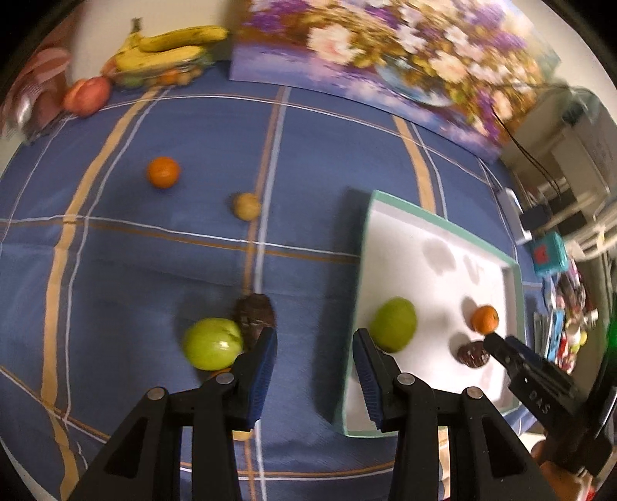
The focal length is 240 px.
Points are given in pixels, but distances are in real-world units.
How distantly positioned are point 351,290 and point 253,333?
100 millimetres

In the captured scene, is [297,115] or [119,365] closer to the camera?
[119,365]

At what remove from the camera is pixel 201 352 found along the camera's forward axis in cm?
13.8

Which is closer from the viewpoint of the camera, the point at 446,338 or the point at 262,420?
the point at 262,420

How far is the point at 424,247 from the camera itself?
0.255 meters

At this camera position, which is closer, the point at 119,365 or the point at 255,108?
the point at 119,365

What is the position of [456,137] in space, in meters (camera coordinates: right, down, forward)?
(0.297, -0.276, 0.364)

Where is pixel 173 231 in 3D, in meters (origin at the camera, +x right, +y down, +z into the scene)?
(-0.127, -0.036, 0.188)

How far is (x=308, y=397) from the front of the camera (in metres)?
0.177

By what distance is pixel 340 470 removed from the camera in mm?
156

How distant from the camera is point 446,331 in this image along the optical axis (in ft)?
0.752

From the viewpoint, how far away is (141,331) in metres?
0.156

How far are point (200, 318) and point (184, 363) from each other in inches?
1.59

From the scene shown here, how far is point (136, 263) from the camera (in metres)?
0.170

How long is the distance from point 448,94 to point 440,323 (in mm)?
397

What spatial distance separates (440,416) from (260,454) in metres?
0.161

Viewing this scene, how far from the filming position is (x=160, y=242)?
18.2 centimetres
